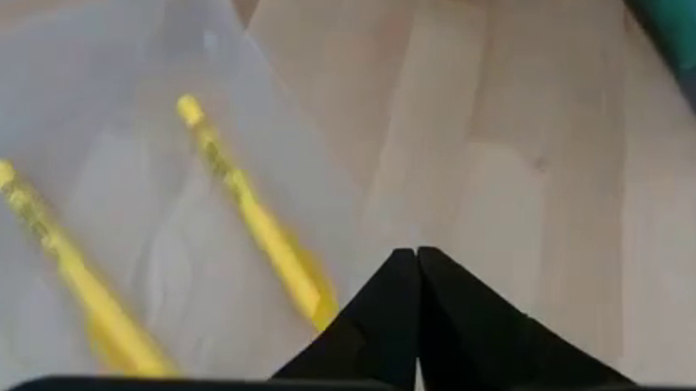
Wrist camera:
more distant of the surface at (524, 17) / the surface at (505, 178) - the surface at (524, 17)
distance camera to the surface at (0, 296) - 24.2 centimetres
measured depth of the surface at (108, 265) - 25.7 centimetres
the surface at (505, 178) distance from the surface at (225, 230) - 15.5 centimetres
